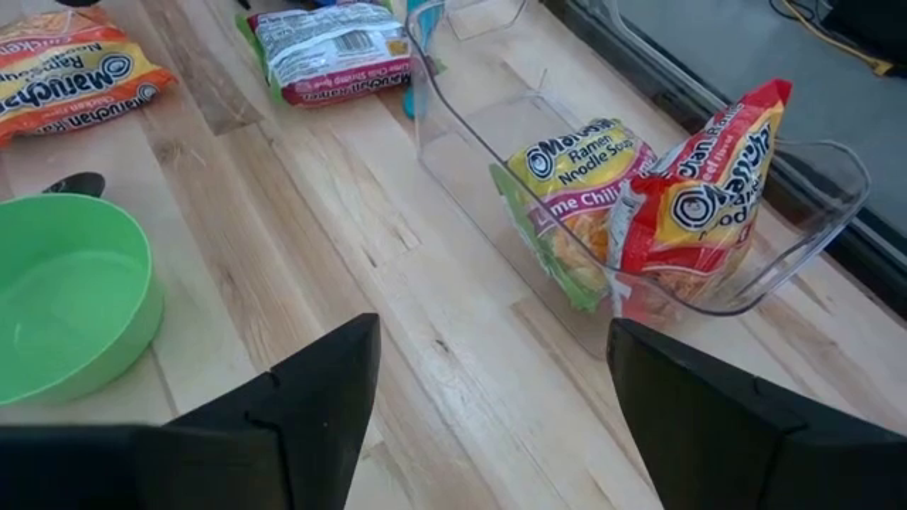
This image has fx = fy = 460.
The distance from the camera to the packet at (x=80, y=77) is 13 in.
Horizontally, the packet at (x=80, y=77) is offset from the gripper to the left.
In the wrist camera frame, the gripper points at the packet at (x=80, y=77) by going up.
